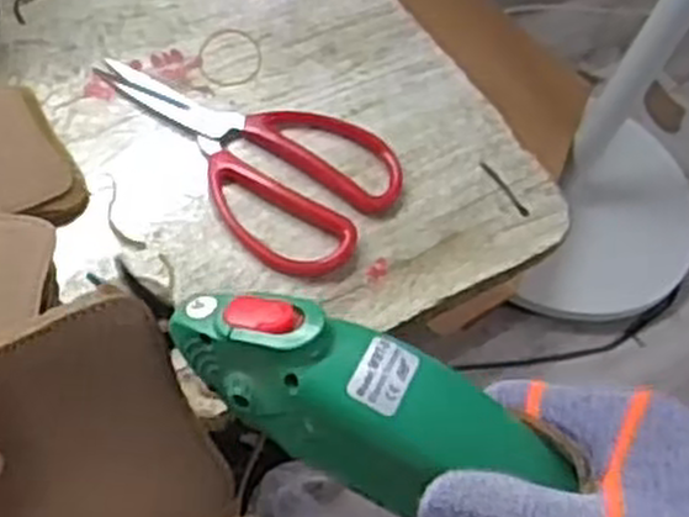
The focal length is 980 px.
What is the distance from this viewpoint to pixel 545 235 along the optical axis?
577 mm

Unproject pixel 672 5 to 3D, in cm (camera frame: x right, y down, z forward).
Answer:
(32.2, -25.3, 102.8)

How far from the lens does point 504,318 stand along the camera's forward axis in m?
1.182

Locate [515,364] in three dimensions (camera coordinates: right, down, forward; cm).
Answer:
(19.4, 12.2, 118.0)

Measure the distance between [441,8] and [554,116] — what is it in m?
0.187

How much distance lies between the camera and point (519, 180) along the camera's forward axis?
59.8 centimetres

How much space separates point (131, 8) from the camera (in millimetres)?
620

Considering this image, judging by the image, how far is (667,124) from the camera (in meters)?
1.456

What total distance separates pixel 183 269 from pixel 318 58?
182 millimetres

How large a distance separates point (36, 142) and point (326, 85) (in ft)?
0.606

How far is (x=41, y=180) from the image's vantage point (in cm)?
51.9

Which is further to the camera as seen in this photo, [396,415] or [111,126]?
[111,126]

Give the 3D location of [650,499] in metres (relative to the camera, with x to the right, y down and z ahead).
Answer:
(0.082, 0.066, 0.285)

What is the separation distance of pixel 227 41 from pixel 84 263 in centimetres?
19.0

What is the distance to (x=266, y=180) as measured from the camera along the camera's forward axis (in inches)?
21.90

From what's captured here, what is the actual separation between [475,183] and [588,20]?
3.425 feet

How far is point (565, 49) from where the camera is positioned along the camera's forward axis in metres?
1.509

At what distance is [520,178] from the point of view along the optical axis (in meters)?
0.599

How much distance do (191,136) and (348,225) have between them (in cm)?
10.9
